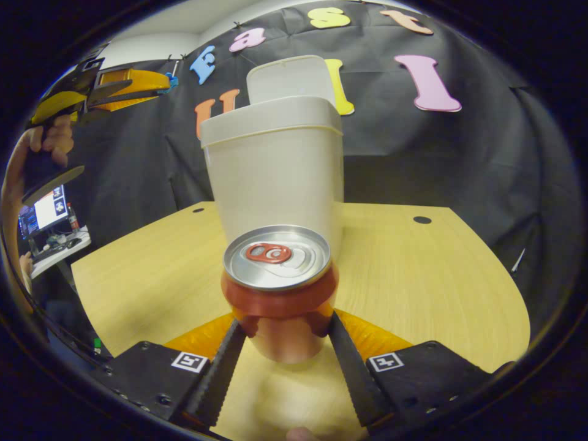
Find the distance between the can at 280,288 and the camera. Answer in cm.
I'd estimate 8.2 centimetres.

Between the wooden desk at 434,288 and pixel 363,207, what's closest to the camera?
the wooden desk at 434,288

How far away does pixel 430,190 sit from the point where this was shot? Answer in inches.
About 21.9 inches from the camera.

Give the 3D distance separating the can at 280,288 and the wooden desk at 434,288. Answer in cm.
Roughly 28.7 centimetres.

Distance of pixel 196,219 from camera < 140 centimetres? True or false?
True.

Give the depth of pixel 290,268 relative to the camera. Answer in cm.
9.3 centimetres from the camera.

